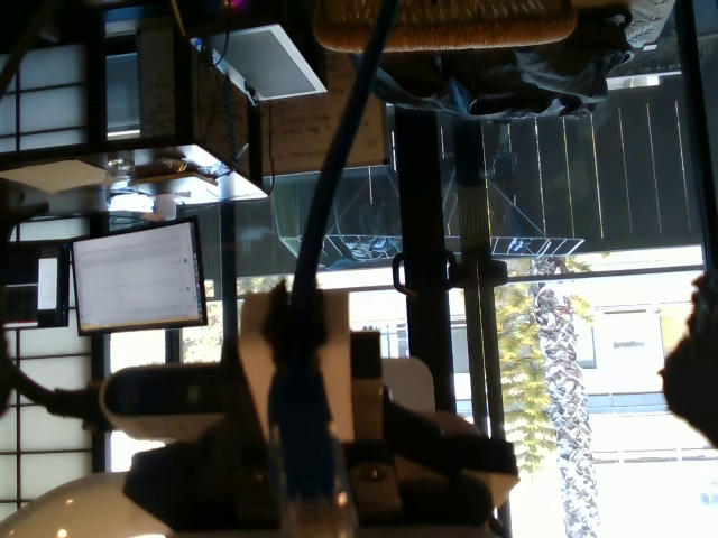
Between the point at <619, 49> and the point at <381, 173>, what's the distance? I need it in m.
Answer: 1.054 meters
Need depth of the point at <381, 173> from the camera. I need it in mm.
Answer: 2680 millimeters
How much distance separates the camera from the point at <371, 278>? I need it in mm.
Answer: 3299 millimeters
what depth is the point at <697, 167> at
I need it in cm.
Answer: 263.6 centimeters
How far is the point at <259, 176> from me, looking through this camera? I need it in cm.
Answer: 232.9 centimeters
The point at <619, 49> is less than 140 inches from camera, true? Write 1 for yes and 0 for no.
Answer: 1
